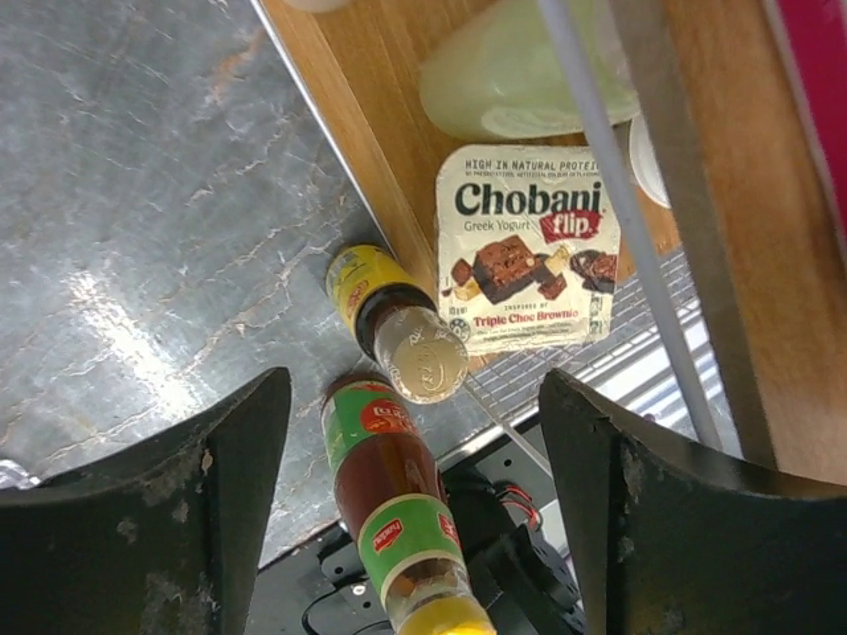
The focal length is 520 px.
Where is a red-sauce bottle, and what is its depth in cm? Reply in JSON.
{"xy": [399, 516], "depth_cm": 21.1}
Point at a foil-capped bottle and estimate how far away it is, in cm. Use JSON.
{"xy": [404, 341], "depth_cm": 17.5}
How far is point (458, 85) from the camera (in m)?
0.235
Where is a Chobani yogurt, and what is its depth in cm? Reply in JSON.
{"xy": [527, 245], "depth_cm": 27.7}
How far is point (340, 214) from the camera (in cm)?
30.2
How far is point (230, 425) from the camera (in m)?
0.103
